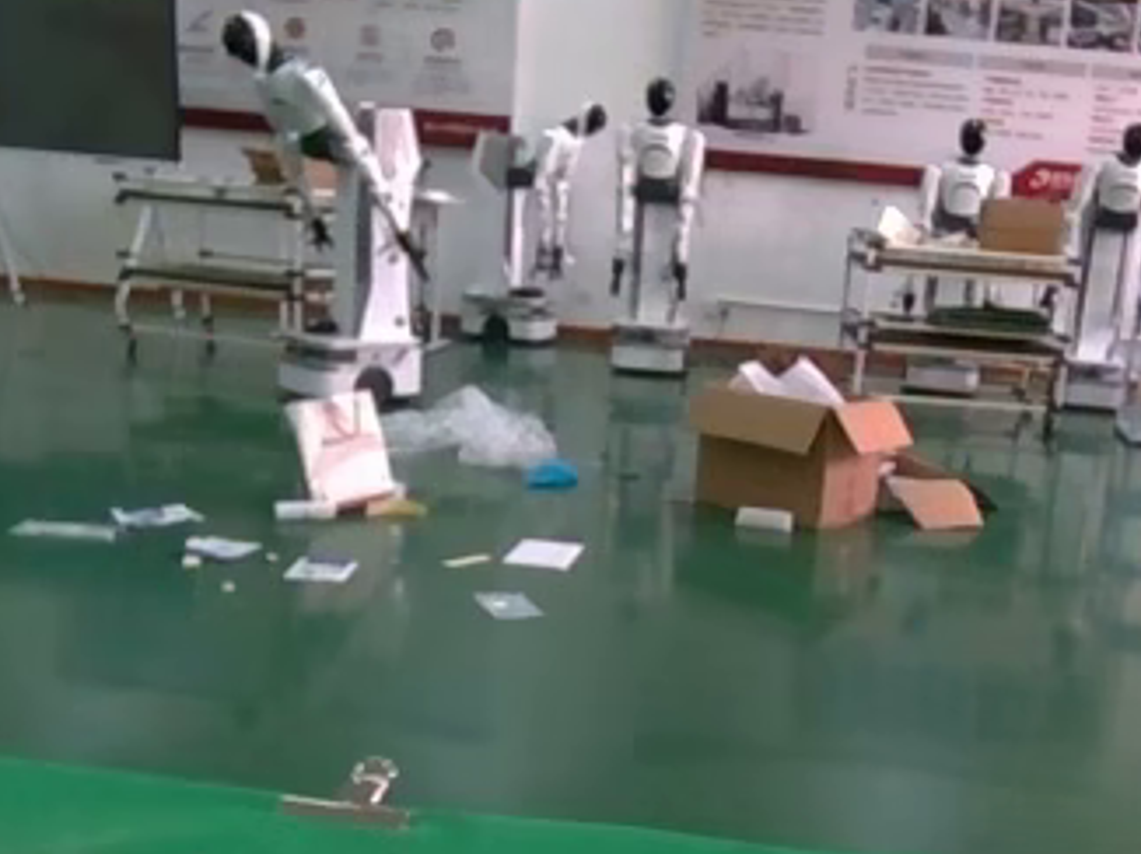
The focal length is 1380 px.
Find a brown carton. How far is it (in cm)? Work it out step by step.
Location: (771, 453)
Opposite edges: (700, 450), (881, 467)
Apparent size = sqrt((881 - 700)^2 + (467 - 450)^2) = 182 px
Real size ≈ 57.4 cm
Depth = focal length * real size / apparent size = 1380 * 57.4 / 182 = 435.2 cm
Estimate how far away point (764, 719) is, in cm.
298.1
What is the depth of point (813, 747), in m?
2.87
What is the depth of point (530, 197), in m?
7.12
